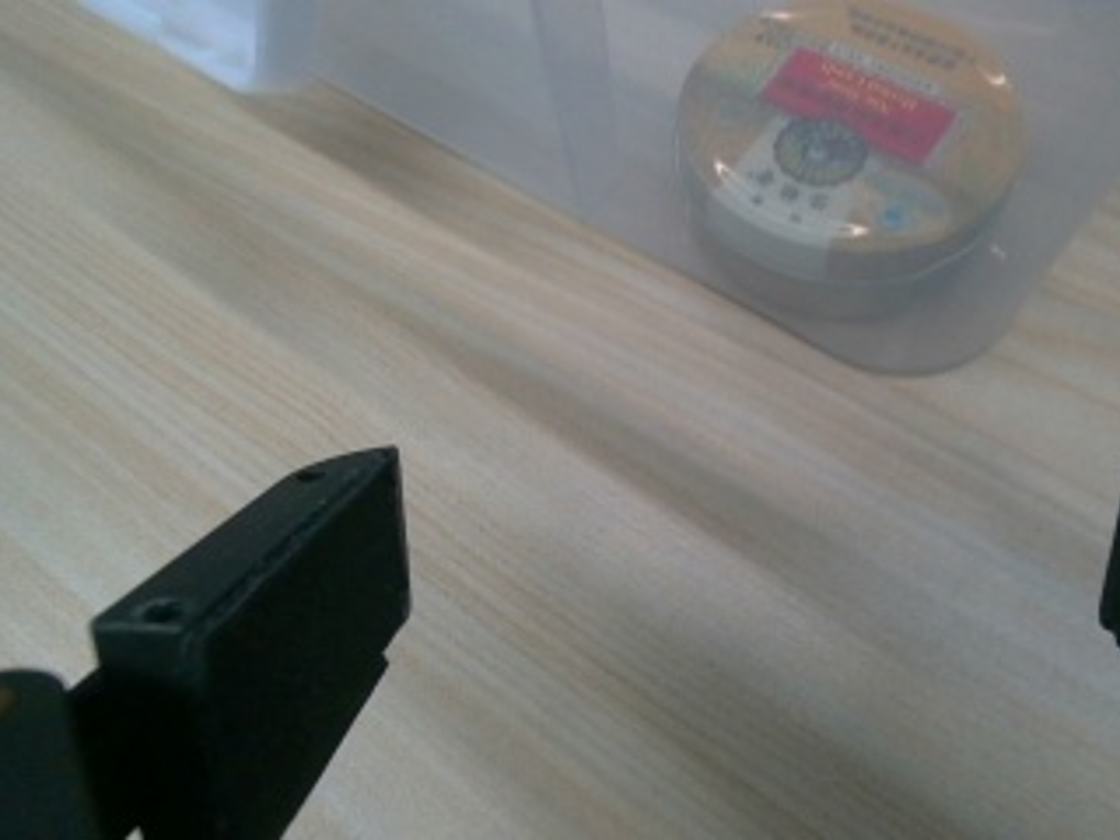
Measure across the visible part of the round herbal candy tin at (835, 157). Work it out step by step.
True size ~ 7.5 cm
Opposite edges: (680, 157), (1020, 157)
Apparent size = 1020 - 680 = 340 px
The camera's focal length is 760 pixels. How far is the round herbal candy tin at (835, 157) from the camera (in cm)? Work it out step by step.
Distance = focal length * true size / apparent size = 760 * 7.5 / 340 = 16.8 cm
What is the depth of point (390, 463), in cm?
8.6
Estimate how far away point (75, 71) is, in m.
0.199
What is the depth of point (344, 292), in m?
0.169
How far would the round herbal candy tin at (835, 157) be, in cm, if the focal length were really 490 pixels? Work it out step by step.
Distance = focal length * true size / apparent size = 490 * 7.5 / 340 = 10.8 cm
